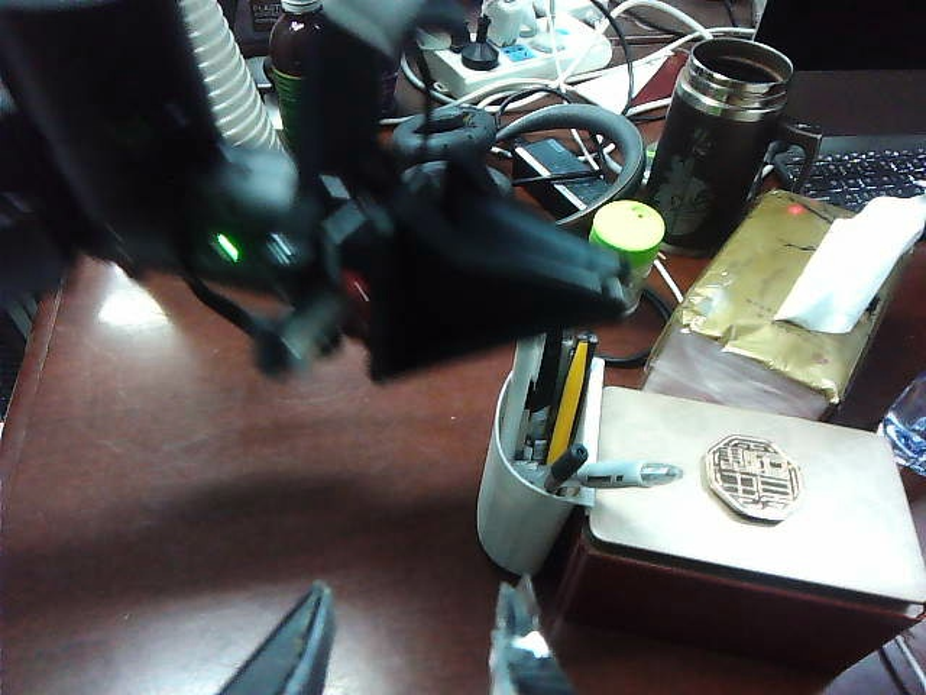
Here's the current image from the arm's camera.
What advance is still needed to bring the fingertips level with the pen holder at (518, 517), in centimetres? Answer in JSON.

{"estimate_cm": 17.0}

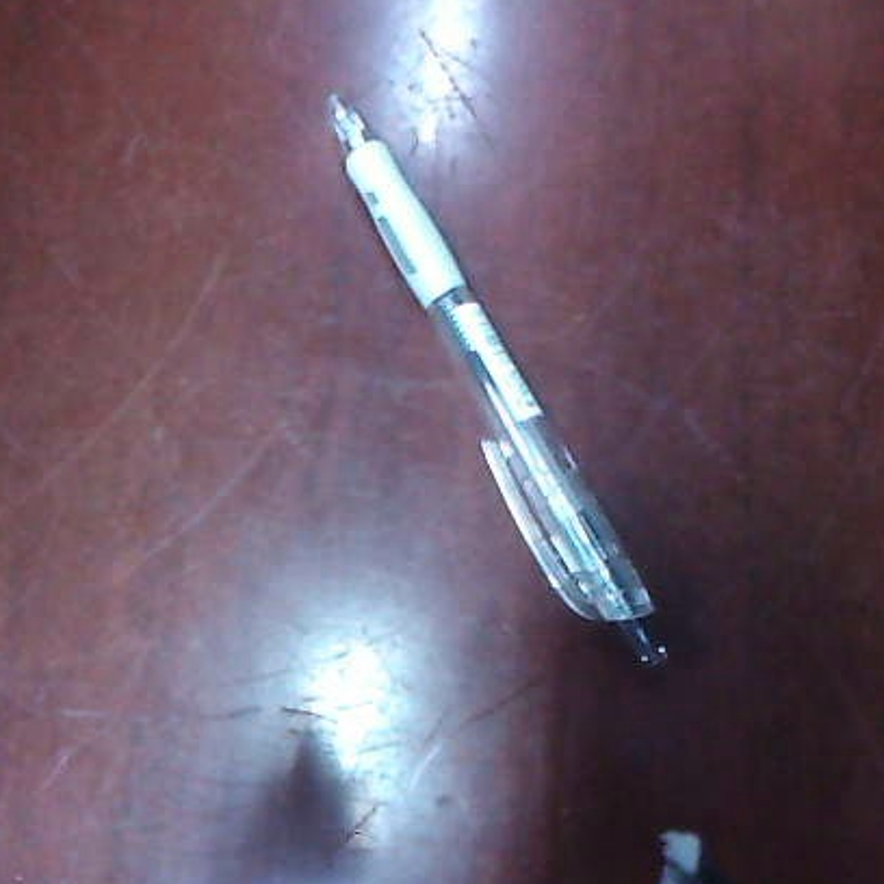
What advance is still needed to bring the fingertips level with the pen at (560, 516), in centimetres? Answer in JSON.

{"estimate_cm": 10.6}

